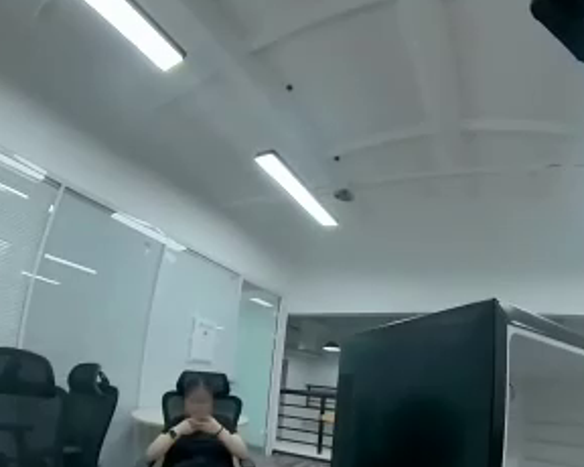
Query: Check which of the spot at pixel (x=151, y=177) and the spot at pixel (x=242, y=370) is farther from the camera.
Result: spot at pixel (x=242, y=370)
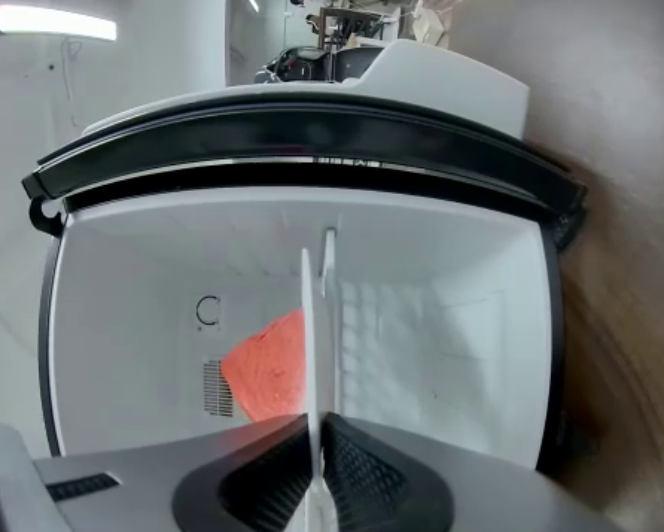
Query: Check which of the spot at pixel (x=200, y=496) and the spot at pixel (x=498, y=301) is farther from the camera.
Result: spot at pixel (x=498, y=301)
